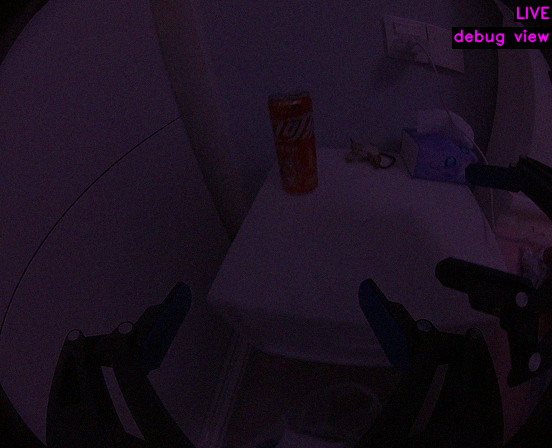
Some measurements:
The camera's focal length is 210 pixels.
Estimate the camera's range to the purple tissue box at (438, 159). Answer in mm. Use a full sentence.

The distance from the camera to the purple tissue box at (438, 159) is 252 millimeters.

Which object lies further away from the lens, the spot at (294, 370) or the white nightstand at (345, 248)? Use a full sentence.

Of the pair the spot at (294, 370) and the white nightstand at (345, 248), the one farther out is the spot at (294, 370).

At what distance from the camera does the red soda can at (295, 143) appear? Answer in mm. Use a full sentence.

The red soda can at (295, 143) has a depth from the camera of 249 millimeters.

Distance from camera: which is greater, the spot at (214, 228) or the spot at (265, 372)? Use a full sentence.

In this photo, of the spot at (214, 228) and the spot at (265, 372), the more distant one is the spot at (265, 372).

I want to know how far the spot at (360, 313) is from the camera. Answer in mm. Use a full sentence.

Looking through the camera, the spot at (360, 313) is about 160 millimeters away.

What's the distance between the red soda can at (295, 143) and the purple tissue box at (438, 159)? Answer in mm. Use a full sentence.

As the crow flies, the red soda can at (295, 143) to the purple tissue box at (438, 159) is 237 millimeters.

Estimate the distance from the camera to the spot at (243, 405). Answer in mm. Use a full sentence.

The distance from the camera to the spot at (243, 405) comes out to 490 millimeters.

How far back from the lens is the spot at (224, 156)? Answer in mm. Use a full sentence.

Relative to the camera, the spot at (224, 156) sits at a depth of 455 millimeters.

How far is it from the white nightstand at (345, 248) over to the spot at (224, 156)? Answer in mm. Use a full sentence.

The segment joining the white nightstand at (345, 248) and the spot at (224, 156) has a length of 350 millimeters.

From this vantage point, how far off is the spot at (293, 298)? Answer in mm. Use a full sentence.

The estimated depth of the spot at (293, 298) from the camera is 184 millimeters.

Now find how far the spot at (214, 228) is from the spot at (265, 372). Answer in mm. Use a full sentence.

The actual distance between the spot at (265, 372) and the spot at (214, 228) is close to 495 millimeters.

